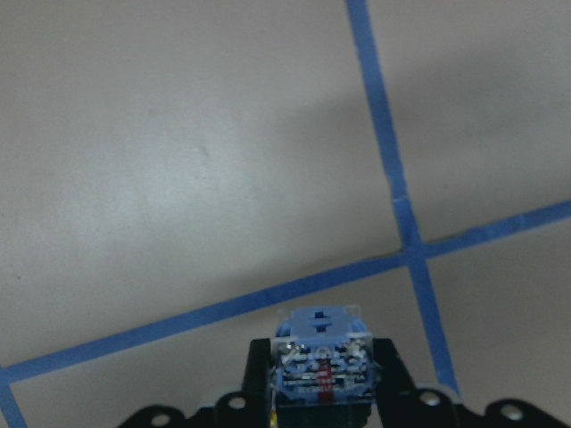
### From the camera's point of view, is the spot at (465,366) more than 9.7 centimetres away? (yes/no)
Yes.

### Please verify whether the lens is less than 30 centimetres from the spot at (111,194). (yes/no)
Yes.

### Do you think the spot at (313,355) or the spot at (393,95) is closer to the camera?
The spot at (313,355).

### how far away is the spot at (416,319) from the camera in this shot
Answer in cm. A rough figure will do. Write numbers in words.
Twenty-two centimetres.

